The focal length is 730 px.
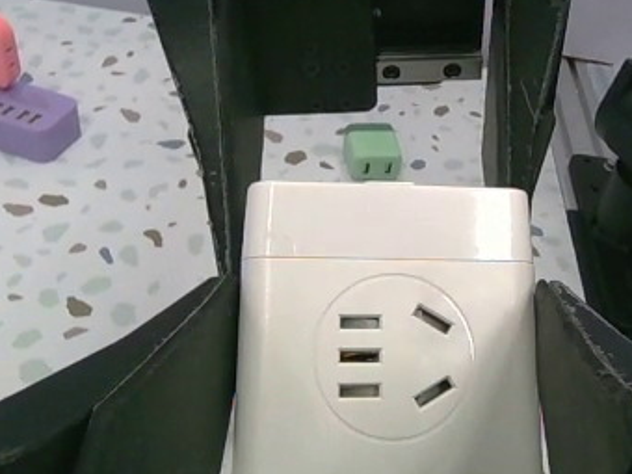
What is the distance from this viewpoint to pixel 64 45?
0.702m

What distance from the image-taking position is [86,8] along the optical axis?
2.486ft

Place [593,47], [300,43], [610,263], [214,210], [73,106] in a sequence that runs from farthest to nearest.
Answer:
[593,47] → [73,106] → [610,263] → [300,43] → [214,210]

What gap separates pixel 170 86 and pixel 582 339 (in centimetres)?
60.7

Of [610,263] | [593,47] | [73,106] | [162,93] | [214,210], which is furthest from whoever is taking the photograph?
[593,47]

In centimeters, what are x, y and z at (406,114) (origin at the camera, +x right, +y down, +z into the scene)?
(8.4, -11.4, 66.7)

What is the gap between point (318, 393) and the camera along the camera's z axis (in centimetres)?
13.9

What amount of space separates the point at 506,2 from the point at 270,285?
91mm

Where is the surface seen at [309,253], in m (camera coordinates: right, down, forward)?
(-0.001, 0.003, 0.143)

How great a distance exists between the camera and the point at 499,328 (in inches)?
5.50

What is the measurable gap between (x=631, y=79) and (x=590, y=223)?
0.134 m

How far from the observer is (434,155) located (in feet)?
2.053

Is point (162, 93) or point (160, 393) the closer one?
point (160, 393)

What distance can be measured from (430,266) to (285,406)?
3.7 centimetres

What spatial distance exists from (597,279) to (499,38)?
0.379 metres

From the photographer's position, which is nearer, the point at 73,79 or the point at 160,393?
the point at 160,393

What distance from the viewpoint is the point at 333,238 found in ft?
0.470

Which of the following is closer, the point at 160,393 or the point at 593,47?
the point at 160,393

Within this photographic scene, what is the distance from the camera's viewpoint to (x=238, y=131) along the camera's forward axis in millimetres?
189

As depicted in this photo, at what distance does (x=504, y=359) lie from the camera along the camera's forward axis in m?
0.139

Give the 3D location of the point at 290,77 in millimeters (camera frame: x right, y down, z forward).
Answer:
(-7, -49, 223)

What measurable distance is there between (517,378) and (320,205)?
0.051 m

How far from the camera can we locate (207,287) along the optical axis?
14.0 cm
